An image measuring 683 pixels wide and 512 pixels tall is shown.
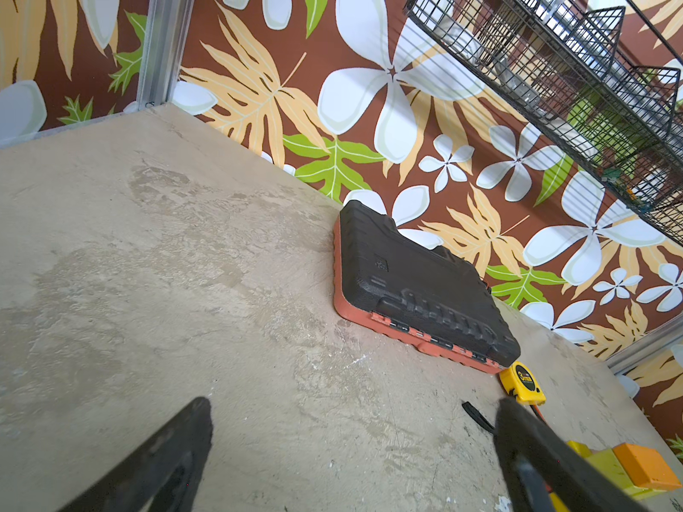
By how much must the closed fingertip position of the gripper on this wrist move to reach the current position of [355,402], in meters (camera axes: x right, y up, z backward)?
(0.010, -0.075, -0.168)

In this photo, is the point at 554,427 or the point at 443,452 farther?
the point at 554,427

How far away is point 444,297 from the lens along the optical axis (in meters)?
0.362

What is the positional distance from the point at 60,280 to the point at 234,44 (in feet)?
1.368

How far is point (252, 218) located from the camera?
37.1 cm

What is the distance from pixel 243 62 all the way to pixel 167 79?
0.407ft

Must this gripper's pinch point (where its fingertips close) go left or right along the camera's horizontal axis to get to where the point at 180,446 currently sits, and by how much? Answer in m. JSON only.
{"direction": "left", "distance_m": 0.046}

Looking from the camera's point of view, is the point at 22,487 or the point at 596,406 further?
the point at 596,406

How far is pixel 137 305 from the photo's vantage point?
22.6cm

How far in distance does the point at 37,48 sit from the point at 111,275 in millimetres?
263

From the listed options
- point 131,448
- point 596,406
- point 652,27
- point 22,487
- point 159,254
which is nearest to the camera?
point 22,487

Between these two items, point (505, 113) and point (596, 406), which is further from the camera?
point (596, 406)

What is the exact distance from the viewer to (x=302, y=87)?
19.09 inches

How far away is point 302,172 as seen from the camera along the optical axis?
0.561m

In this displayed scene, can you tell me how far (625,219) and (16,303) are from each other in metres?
0.865

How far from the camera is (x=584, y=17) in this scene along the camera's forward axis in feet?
1.245

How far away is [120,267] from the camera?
9.44 inches

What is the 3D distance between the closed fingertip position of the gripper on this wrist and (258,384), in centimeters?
15.8

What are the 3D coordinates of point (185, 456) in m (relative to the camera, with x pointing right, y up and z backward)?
(-0.042, -0.051, -0.080)

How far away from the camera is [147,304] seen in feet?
0.756

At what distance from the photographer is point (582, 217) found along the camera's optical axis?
55.8cm

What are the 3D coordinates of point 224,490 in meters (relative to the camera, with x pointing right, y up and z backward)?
(-0.070, -0.131, -0.177)

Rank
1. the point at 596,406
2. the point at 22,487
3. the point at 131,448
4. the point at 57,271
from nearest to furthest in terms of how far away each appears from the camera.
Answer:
the point at 22,487 < the point at 131,448 < the point at 57,271 < the point at 596,406

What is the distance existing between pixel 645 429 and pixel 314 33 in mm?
943

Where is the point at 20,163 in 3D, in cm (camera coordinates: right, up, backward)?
(-27.7, 7.5, -25.9)

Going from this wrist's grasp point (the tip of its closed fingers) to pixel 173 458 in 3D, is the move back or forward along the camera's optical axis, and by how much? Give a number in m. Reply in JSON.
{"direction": "back", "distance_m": 0.019}

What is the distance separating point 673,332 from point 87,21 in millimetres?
1229
